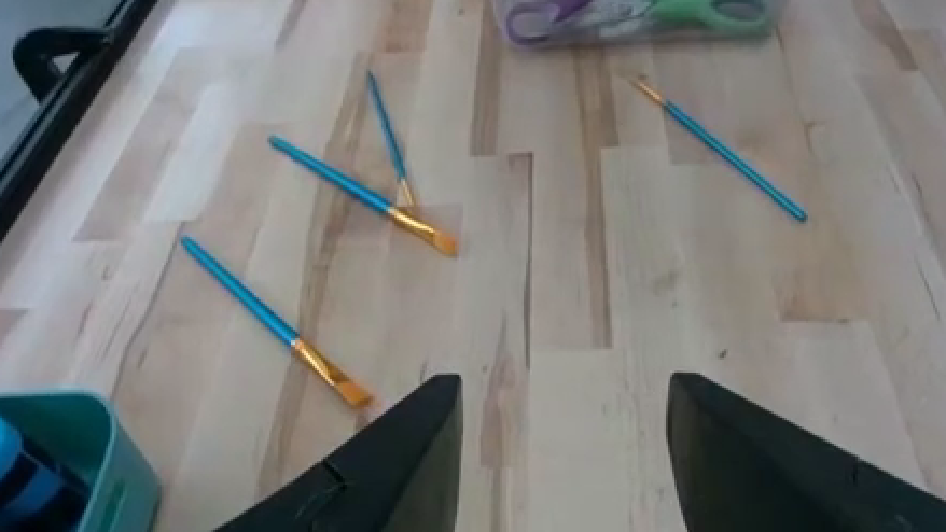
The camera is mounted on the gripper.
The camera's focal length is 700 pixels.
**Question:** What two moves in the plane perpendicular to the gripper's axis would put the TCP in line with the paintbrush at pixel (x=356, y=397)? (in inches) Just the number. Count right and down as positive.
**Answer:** [-3.4, 4.9]

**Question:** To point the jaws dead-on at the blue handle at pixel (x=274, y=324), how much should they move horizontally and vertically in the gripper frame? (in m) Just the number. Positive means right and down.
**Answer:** [-0.140, 0.103]

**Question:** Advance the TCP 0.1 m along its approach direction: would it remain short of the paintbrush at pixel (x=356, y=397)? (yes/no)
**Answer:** yes

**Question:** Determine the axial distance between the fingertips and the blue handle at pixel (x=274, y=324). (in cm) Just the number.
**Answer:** 26.4

